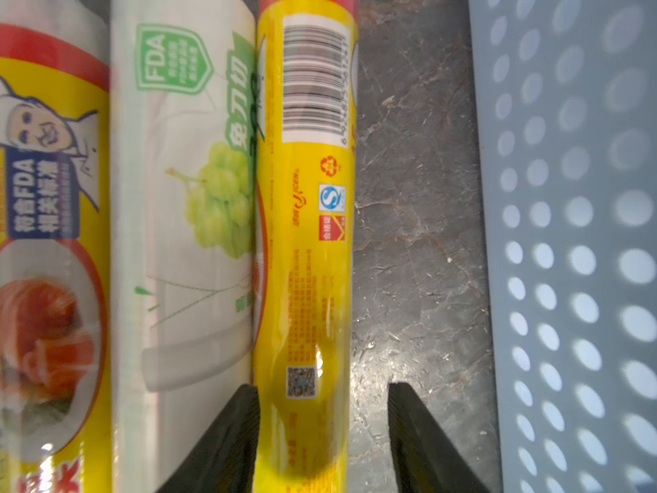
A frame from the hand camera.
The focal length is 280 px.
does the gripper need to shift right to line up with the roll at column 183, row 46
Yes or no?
no

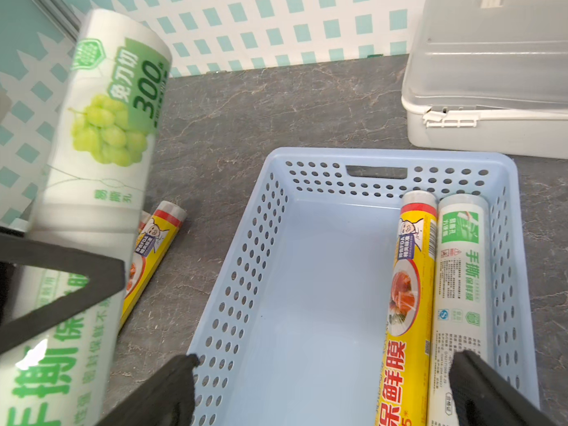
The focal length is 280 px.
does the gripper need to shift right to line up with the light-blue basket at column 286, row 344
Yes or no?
no

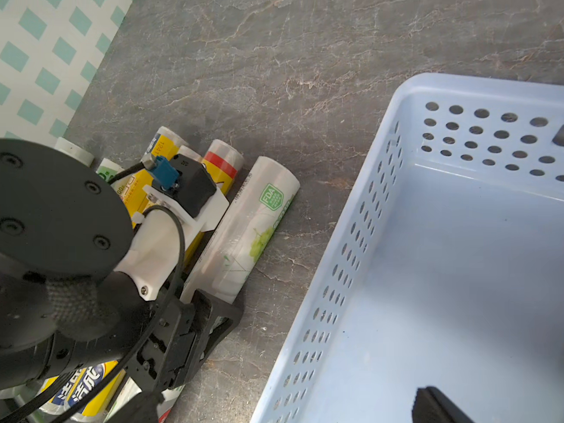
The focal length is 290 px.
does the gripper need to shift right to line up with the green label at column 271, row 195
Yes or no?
no

